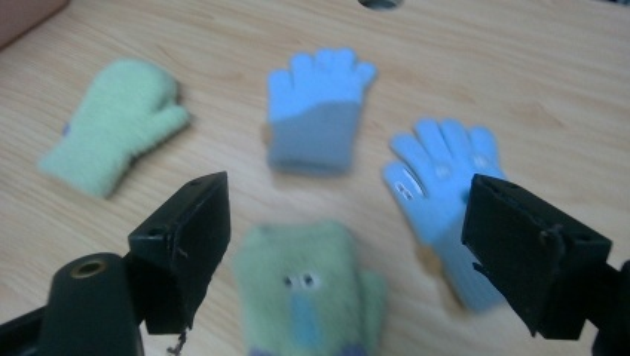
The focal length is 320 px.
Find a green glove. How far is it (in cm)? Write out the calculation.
Location: (130, 114)
Endpoints: (62, 178), (167, 73)
Apparent size = √((167 − 62)² + (178 − 73)²) = 148 px
True size ≈ 10.5 cm
Depth = focal length × true size ÷ apparent size = 320 × 10.5 ÷ 148 = 22.7 cm
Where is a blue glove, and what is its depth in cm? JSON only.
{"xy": [449, 152], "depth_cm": 22.5}
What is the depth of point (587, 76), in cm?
27.1
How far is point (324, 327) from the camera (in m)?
0.156
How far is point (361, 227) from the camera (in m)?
0.208
